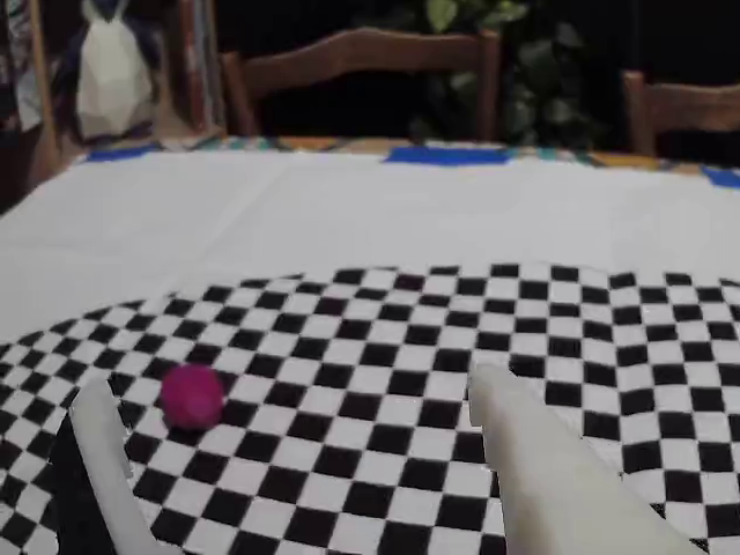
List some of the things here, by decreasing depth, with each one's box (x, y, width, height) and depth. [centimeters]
1. penguin figurine: [53, 0, 107, 143]; 113.5 cm
2. green leafy plant: [360, 0, 244, 149]; 98.1 cm
3. wooden chair: [221, 28, 280, 113]; 75.1 cm
4. blue tape: [86, 143, 72, 20]; 68.0 cm
5. wooden chair: [622, 72, 118, 84]; 63.5 cm
6. blue tape: [384, 147, 127, 19]; 60.4 cm
7. white tablecloth: [0, 151, 740, 191]; 48.8 cm
8. checkered cloth: [0, 265, 740, 289]; 29.9 cm
9. magenta ball: [161, 364, 62, 66]; 28.0 cm

